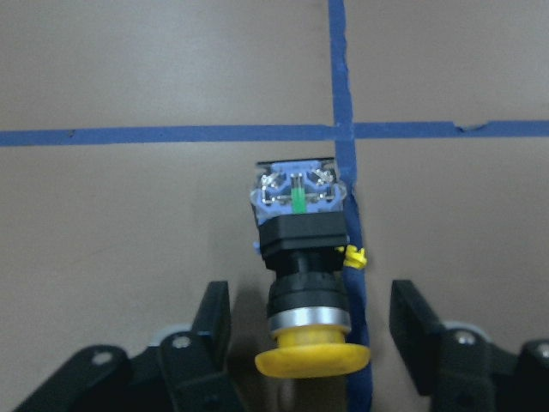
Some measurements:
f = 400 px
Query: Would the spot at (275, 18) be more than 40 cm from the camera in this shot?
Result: No.
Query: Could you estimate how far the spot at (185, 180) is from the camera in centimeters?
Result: Its depth is about 19.2 cm.
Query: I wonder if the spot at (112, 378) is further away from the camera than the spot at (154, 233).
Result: No.
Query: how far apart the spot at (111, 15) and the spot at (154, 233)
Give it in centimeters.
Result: Roughly 15.2 cm.
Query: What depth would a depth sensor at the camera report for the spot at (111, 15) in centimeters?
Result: Somewhere near 24.5 cm.
